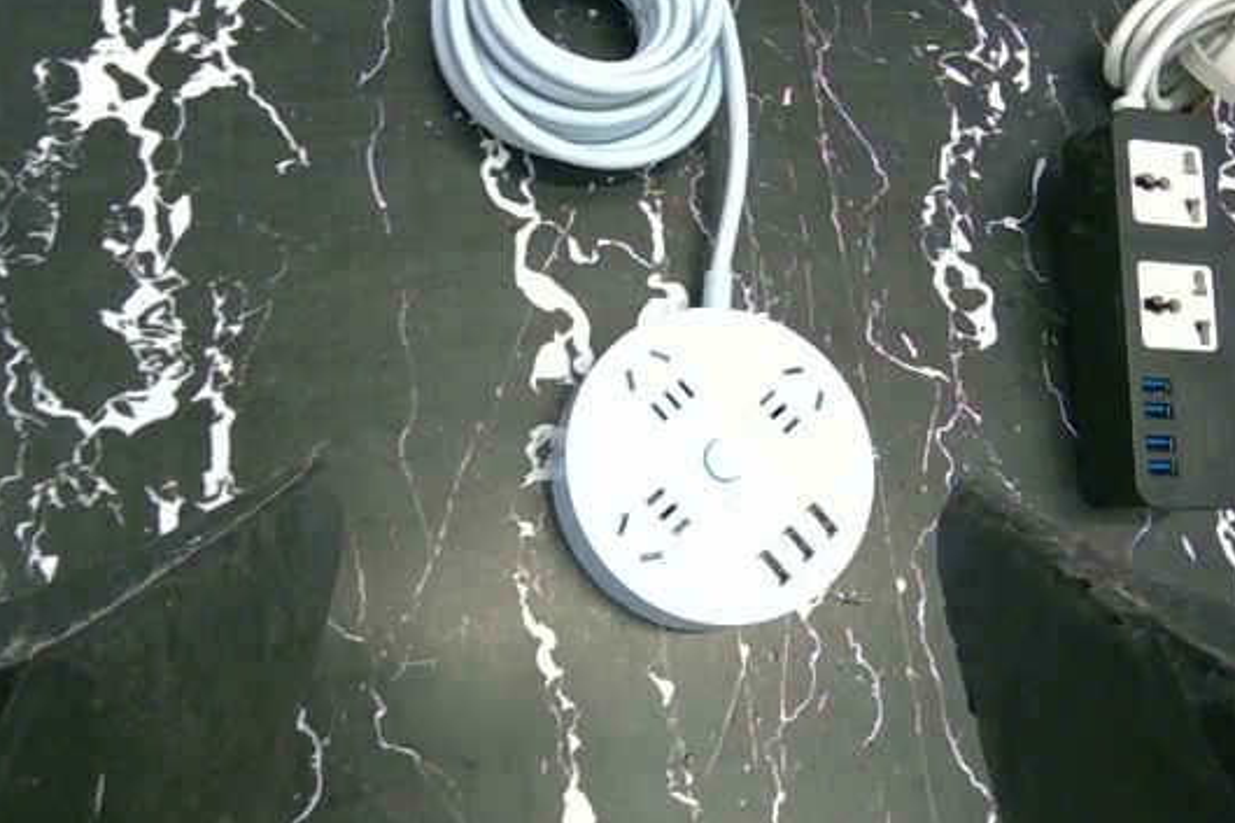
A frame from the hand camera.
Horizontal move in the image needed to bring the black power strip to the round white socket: left.
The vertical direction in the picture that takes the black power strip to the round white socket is down.
